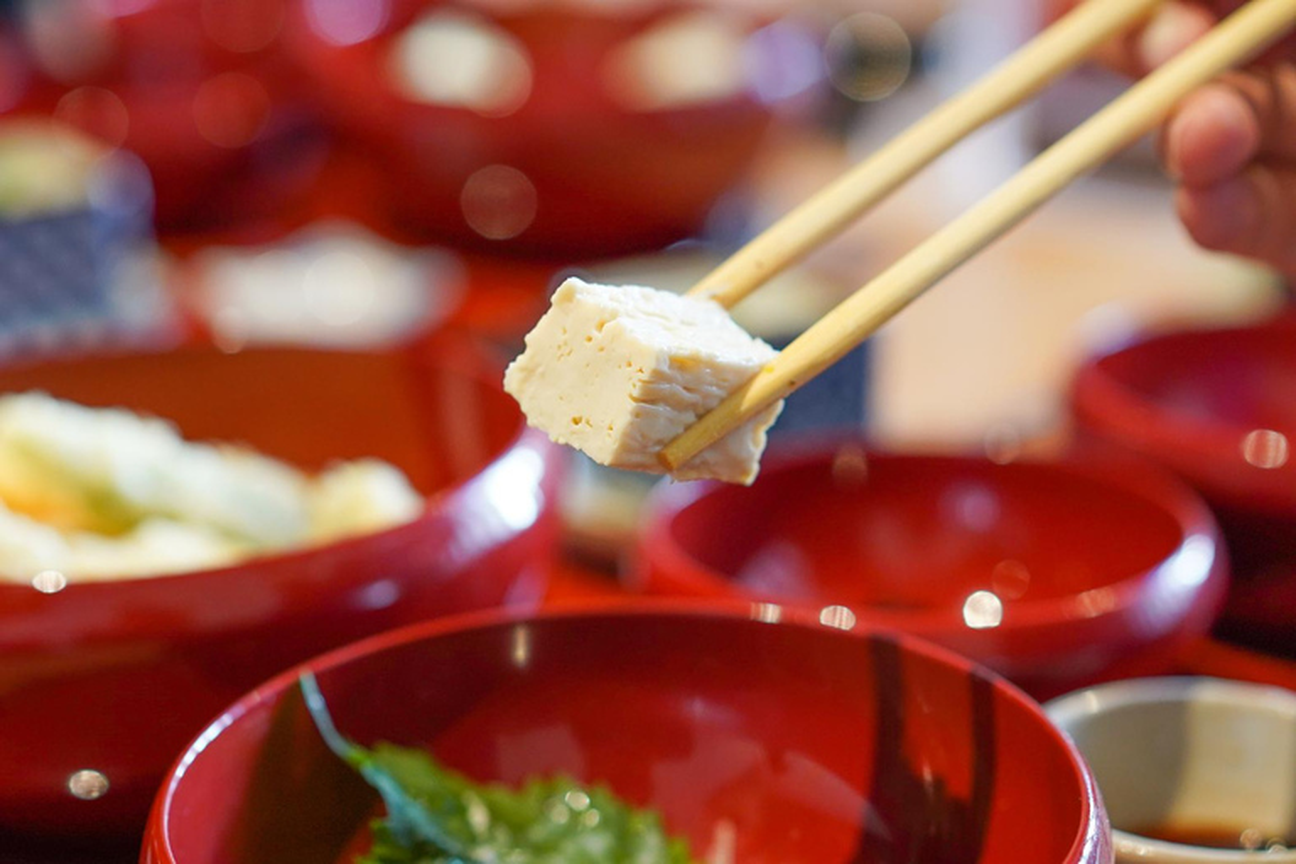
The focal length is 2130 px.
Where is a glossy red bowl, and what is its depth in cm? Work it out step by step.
Location: (955, 557)
Opposite edges: (647, 522), (1224, 583)
Apparent size = √((1224 - 647)² + (583 - 522)²) = 580 px
True size ≈ 11.9 cm
Depth = focal length × true size / apparent size = 2130 × 11.9 / 580 = 43.7 cm
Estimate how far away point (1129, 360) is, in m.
0.496
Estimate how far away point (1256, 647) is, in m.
0.444
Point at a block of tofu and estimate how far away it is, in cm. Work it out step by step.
Location: (640, 377)
Opposite edges: (525, 350), (775, 414)
Apparent size = √((775 - 525)² + (414 - 350)²) = 258 px
True size ≈ 3.9 cm
Depth = focal length × true size / apparent size = 2130 × 3.9 / 258 = 32.2 cm
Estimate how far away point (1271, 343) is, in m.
0.509
